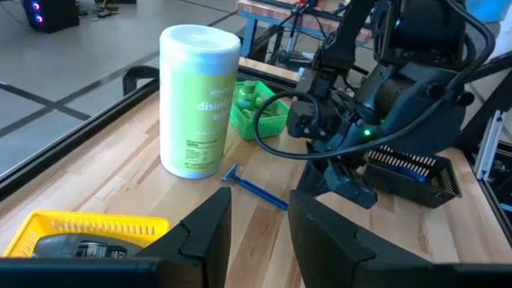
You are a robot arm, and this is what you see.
1. how far forward must the claw go to be level with the yellow tray seen at (139, 229)
7 inches.
2. In a straight line, how far is the tall pale-green canister seen at (199, 48) from the fingertips?
11 inches.
3. What direction, left or right, puts the gripper in line with the yellow tray seen at (139, 229)?
Left.
